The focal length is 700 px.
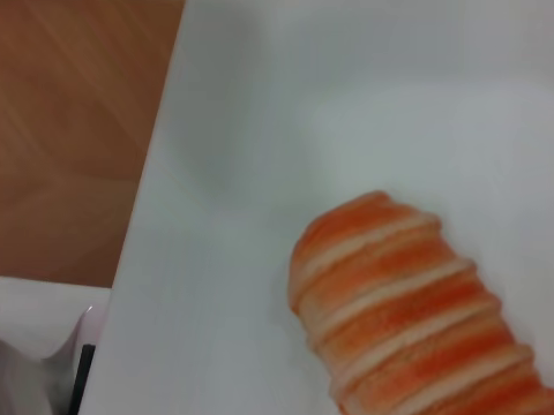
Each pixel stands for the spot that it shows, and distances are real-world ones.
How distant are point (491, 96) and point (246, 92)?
105mm

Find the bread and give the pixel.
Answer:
(439, 349)

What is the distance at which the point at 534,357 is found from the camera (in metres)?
0.25

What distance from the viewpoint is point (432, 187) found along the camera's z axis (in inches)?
10.99

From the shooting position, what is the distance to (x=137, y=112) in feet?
4.10

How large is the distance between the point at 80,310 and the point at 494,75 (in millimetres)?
475

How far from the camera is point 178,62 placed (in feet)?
1.05

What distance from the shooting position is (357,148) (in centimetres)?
29.0

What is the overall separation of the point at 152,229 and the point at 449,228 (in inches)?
4.66

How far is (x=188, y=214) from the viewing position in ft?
0.94

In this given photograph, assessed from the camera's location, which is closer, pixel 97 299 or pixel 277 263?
pixel 277 263

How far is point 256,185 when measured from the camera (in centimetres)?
28.8

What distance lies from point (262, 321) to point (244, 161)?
0.07 m

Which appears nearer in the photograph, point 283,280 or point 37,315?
point 283,280

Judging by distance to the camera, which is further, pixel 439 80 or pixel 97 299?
pixel 97 299

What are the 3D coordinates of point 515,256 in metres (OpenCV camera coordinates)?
(0.091, 0.019, 0.263)

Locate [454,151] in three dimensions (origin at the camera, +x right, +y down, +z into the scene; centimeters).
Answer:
(7.3, -2.3, 28.5)

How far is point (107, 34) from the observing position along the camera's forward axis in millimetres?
1324
